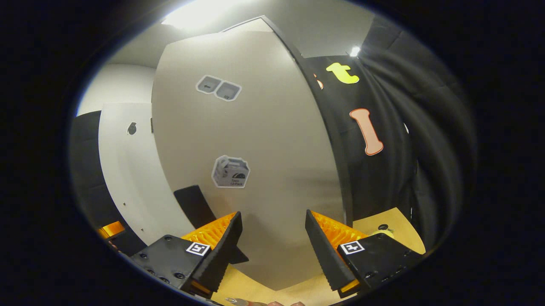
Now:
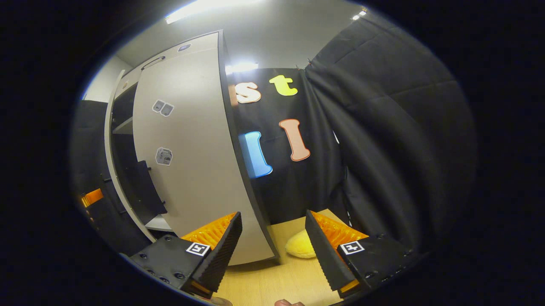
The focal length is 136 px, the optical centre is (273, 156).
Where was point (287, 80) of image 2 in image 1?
[344, 67]
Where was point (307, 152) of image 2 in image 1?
[381, 145]
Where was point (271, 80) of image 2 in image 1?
[328, 69]
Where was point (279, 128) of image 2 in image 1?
[350, 118]
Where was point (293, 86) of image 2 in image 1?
[353, 73]
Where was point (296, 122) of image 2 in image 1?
[366, 112]
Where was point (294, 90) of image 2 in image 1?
[355, 77]
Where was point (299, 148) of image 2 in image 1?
[372, 141]
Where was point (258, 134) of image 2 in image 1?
hidden
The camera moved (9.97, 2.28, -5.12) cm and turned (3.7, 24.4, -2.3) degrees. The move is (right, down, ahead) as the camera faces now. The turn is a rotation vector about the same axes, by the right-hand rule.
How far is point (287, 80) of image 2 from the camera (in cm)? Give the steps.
Match in image 1: (344, 67)
Lens distortion: too large to triangulate
Estimated depth ≈ 97.5 cm
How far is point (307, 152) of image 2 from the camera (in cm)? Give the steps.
Match in image 1: (381, 145)
Lens distortion: too large to triangulate
Estimated depth ≈ 88.4 cm
